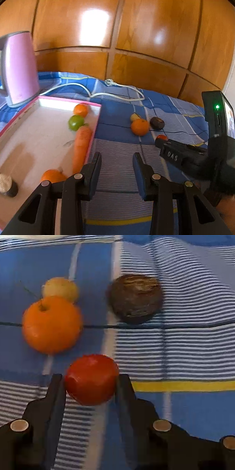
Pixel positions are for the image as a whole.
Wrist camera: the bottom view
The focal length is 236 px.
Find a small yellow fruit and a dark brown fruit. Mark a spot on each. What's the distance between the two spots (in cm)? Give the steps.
Small yellow fruit: pixel (60, 288), depth ≈ 18.1 cm
Dark brown fruit: pixel (135, 299), depth ≈ 15.9 cm
Offset in the image plane ≈ 5.4 cm
Depth offset = 18.1 - 15.9 = 2.2 cm
Straight-line distance = √(offset in the image plane² + depth offset²) = √(5.4² + 2.2²) = 5.8 cm
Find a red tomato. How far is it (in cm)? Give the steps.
Pixel: (92, 384)
Opposite edges: (92, 354), (92, 406)
Size in pixels = 406 - 354 = 52 px
Physical size ≈ 2.7 cm
Depth = focal length × physical size / size in pixels = 236 × 2.7 / 52 = 12.3 cm
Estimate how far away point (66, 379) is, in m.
0.12
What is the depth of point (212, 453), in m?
0.06
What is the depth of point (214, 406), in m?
0.12
